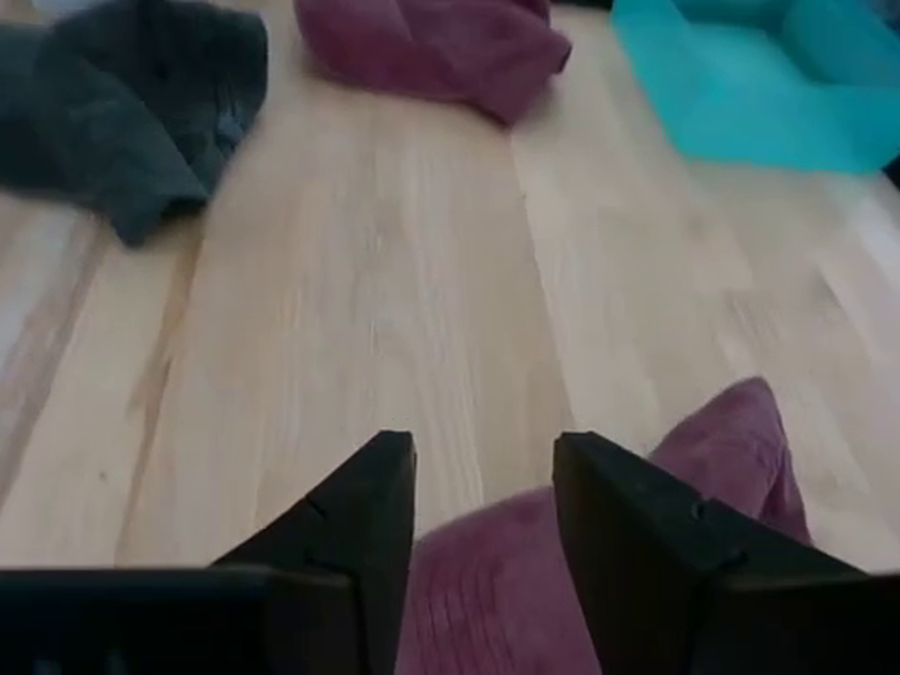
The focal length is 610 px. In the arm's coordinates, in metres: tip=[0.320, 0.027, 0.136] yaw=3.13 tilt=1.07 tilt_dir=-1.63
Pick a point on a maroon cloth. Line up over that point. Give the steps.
Maroon cloth: pixel (473, 53)
Going straight down, the gripper lands at: (427, 624)
Offset right in the picture ~ 0.030 m
Offset up in the picture ~ 0.376 m
Picture right, in the arm's axes = (cos(yaw), sin(yaw)) = (cos(3.13), sin(3.13)) = (-1.000, 0.012)
Picture up, in the arm's axes = (-sin(yaw), cos(yaw)) = (-0.012, -1.000)
Move = offset right * picture right + offset up * picture up = 0.030 * (-1.000, 0.012) + 0.376 * (-0.012, -1.000) = (-0.035, -0.376) m
Goal = tip + move = (0.320, 0.027) + (-0.035, -0.376) = (0.285, -0.349) m
Distance to move = sqrt((-0.035)**2 + (-0.376)**2) = 0.378 m
Lined up to begin with (within 0.02 m)? 0.378 >= 0.02, so no
